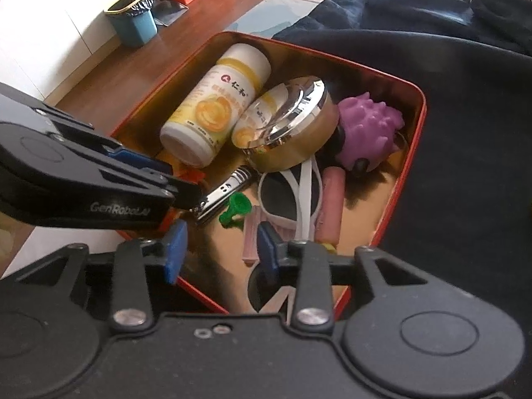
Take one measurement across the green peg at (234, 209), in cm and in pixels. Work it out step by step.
Physical span ≈ 2.6 cm
Edges: (220, 223), (247, 197)
Span in the image = √((247 - 220)² + (223 - 197)²) = 37 px
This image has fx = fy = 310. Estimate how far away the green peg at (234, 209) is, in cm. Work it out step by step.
Distance from the camera = focal length · physical span / span in the image = 310 · 2.6 / 37 = 21.8 cm
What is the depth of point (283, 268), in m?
0.10
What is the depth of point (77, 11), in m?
1.55
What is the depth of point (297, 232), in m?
0.17
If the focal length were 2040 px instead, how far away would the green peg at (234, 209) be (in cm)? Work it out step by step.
Distance from the camera = focal length · physical span / span in the image = 2040 · 2.6 / 37 = 143.4 cm
